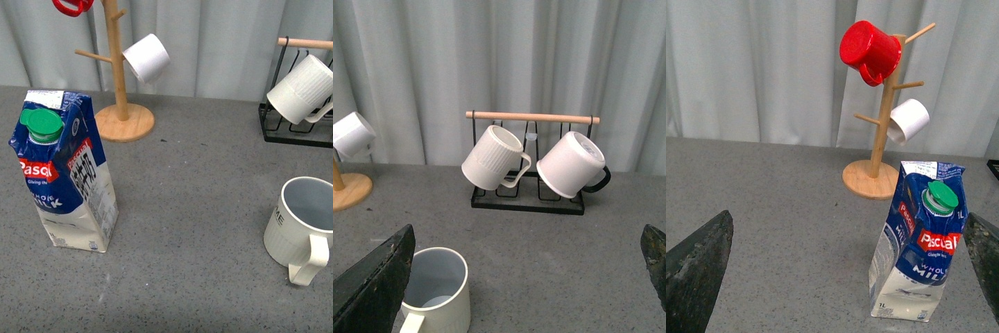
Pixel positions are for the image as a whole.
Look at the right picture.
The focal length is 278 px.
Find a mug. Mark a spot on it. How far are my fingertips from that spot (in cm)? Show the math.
Where the fingertips would meet: pixel (848, 221), depth ≈ 10.2 cm
Mug: pixel (869, 50), depth ≈ 39.2 cm
Ahead = object depth - fingertip depth = 39.2 - 10.2 = 29.0 cm
Right of the fingertips ≈ 6.0 cm
Down from the fingertips ≈ -19.0 cm
Straight-line distance = sqrt(ahead^2 + right^2 + down^2) = sqrt(29.0^2 + 6.0^2 + (-19.0)^2) = 35.2 cm
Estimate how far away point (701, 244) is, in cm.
7.8
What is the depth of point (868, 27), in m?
0.394
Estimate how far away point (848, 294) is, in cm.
38.2
